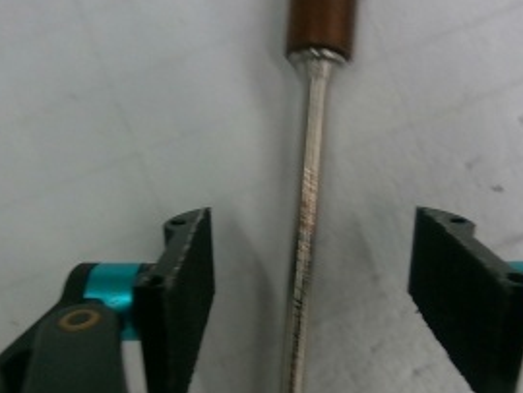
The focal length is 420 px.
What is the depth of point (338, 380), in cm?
11.4
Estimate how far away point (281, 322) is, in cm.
11.3
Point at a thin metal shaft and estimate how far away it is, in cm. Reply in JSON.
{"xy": [318, 60], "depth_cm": 10.0}
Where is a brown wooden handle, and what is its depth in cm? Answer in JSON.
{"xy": [328, 35], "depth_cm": 9.5}
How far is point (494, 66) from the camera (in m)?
0.112
